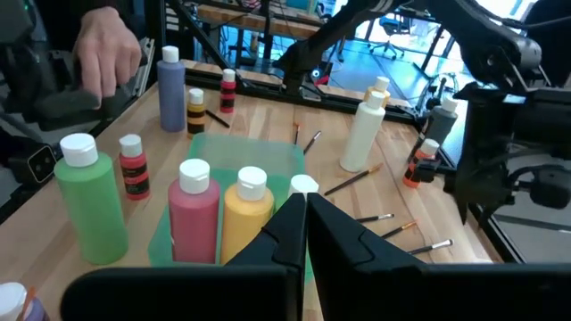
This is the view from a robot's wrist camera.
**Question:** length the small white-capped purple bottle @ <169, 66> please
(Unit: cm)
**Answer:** about 16.4 centimetres

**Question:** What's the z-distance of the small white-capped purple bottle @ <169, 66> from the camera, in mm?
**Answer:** about 521 millimetres

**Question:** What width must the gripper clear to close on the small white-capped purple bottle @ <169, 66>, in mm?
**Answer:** about 45 millimetres

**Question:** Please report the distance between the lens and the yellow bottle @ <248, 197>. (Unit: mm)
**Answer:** about 274 millimetres

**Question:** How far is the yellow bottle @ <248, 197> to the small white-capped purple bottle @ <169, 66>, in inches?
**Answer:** about 14.3 inches

